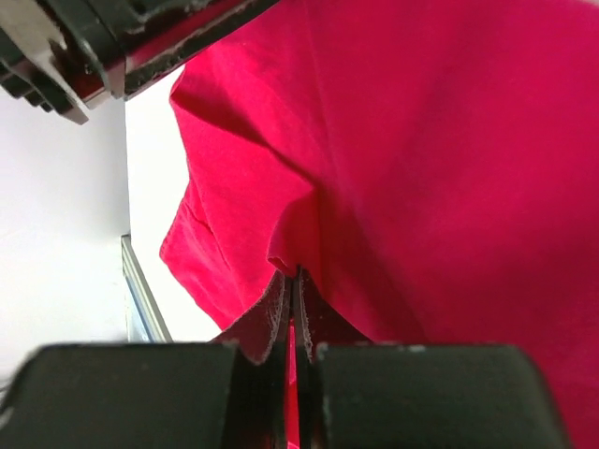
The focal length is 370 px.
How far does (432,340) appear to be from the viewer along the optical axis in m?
0.12

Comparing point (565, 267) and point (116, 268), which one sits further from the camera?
point (116, 268)

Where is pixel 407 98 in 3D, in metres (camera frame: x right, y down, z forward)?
(0.032, -0.037, 0.106)

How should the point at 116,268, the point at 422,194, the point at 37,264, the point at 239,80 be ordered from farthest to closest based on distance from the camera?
the point at 116,268 > the point at 37,264 > the point at 239,80 > the point at 422,194

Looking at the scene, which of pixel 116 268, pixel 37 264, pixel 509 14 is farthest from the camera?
pixel 116 268

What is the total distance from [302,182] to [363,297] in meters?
0.05

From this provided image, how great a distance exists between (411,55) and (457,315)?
7.6cm

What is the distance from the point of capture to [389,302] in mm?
125

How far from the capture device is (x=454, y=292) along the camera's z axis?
107 millimetres

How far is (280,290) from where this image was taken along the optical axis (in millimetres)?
115

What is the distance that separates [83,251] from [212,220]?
0.48 m

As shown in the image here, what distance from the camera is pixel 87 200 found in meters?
0.53

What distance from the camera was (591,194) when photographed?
78mm

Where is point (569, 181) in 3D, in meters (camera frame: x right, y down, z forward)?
(0.060, -0.010, 0.080)

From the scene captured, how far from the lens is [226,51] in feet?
0.55

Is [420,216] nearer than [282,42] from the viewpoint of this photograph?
Yes

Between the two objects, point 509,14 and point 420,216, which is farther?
point 420,216

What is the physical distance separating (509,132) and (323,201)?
7.1cm

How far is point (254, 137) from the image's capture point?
0.551ft

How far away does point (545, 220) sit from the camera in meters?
0.09

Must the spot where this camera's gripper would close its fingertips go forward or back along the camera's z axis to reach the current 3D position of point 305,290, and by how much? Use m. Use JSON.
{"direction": "back", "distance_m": 0.035}

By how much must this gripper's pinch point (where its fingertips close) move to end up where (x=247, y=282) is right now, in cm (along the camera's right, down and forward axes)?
(-2.4, 0.9, 4.0)

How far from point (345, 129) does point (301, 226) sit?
0.04 meters

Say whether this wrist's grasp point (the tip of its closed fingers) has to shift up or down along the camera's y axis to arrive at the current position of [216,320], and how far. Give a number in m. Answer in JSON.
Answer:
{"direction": "down", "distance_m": 0.046}

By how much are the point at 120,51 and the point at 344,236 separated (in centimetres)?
9.3

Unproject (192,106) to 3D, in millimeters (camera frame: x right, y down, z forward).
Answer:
(-55, -62, 190)

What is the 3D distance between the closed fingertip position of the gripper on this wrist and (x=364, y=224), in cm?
4.0
